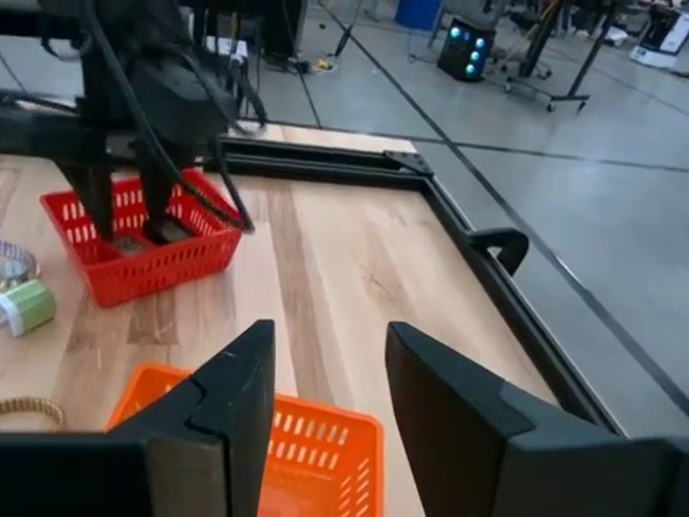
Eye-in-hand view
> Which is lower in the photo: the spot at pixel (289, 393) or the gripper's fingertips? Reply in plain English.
In the photo, the spot at pixel (289, 393) appears lower than the gripper's fingertips.
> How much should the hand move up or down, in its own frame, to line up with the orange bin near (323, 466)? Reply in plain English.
In the gripper's own frame, the vertical correction needed to align with the orange bin near (323, 466) is 0.175 meters down.
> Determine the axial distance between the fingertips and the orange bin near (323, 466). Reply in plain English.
The remaining forward travel before the fingers are even with the orange bin near (323, 466) is 0.140 meters.
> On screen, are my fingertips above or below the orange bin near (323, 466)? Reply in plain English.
The fingertips appear above the orange bin near (323, 466) in the picture.
